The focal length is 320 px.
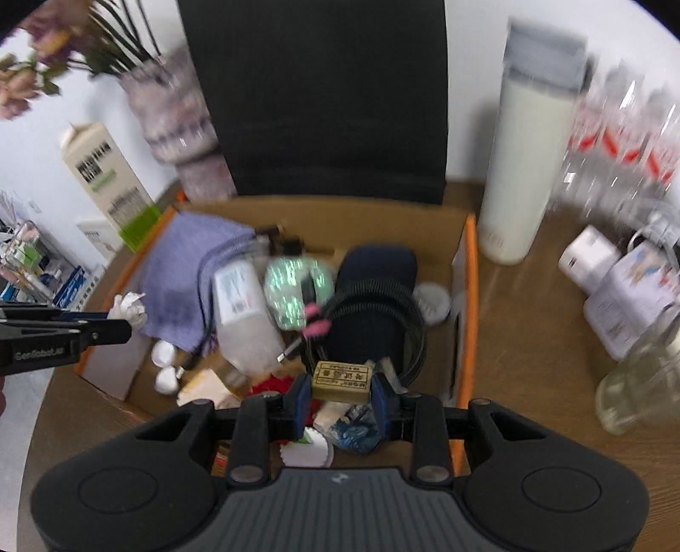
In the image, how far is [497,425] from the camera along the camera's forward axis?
0.08 m

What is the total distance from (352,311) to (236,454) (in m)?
0.19

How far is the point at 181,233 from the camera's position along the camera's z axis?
0.955ft

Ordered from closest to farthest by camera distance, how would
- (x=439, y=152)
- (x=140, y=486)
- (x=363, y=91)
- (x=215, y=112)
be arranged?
(x=140, y=486) → (x=363, y=91) → (x=439, y=152) → (x=215, y=112)

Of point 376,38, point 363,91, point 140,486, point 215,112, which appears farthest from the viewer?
point 215,112

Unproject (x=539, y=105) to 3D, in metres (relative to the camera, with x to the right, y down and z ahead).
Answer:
(0.139, -0.140, 0.155)

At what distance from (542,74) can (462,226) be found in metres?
0.15

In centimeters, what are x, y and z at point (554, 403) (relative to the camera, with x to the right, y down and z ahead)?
(18.2, 8.3, 21.6)

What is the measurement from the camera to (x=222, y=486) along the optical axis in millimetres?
52

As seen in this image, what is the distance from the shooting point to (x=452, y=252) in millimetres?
282

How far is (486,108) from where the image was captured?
29.1 centimetres

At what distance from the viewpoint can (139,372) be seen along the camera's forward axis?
290 millimetres

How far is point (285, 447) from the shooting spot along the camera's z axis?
222 mm

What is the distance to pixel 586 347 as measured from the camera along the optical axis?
0.23 meters

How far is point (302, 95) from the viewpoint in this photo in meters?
0.25

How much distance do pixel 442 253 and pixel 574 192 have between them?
0.21m

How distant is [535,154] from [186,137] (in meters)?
0.37

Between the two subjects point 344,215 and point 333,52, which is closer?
point 333,52

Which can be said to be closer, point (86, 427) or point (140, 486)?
point (140, 486)

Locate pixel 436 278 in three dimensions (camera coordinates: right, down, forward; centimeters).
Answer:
(9.0, -2.6, 29.2)

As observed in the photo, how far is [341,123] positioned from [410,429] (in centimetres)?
27.3

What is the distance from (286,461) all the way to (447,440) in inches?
7.22
